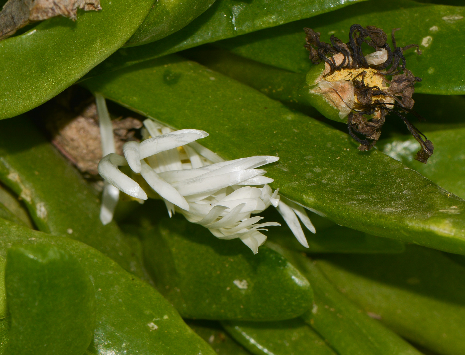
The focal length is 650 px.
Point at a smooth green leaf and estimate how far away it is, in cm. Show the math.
Pixel: (221, 275)
Endpoints: (144, 249), (310, 306)
Size in pixels = sqrt((310 - 144)**2 + (306 - 249)**2) = 176 px
Real size ~ 2.3 cm
Distance from the camera = focal length * real size / size in pixels = 650 * 2.3 / 176 = 8.5 cm
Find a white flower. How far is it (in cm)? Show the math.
Pixel: (203, 184)
Endpoints: (111, 153), (312, 229)
Size in pixels = sqrt((312 - 111)**2 + (229 - 153)**2) = 215 px
Real size ~ 2.5 cm
Distance from the camera = focal length * real size / size in pixels = 650 * 2.5 / 215 = 7.6 cm
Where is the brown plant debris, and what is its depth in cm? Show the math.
Pixel: (367, 82)
Endpoints: (306, 28), (425, 162)
Size in pixels = sqrt((425 - 306)**2 + (162 - 28)**2) = 179 px
Real size ~ 2.1 cm
Distance from the camera = focal length * real size / size in pixels = 650 * 2.1 / 179 = 7.6 cm
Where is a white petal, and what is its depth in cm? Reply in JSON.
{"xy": [214, 182], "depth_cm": 7.3}
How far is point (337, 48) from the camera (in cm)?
7.4
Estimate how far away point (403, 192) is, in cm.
6.8
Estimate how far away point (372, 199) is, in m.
0.068
